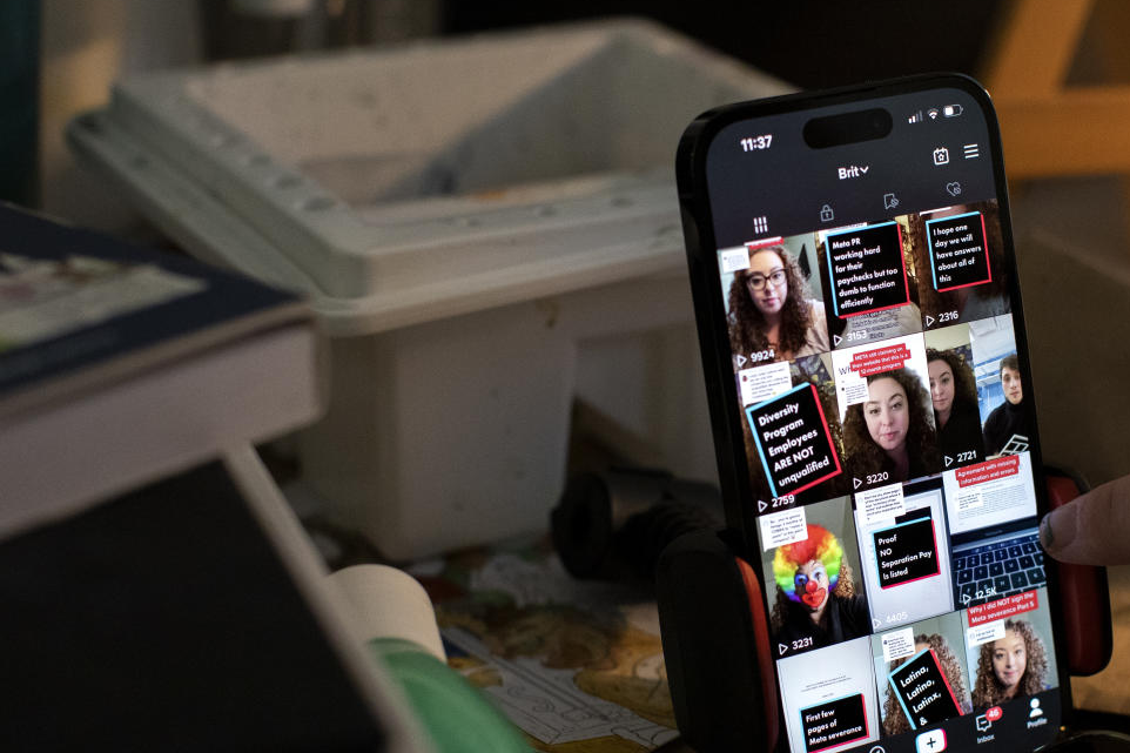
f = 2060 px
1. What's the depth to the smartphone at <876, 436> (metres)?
approximately 0.437 metres
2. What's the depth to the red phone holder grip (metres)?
approximately 0.412 metres
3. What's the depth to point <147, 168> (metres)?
approximately 0.565 metres
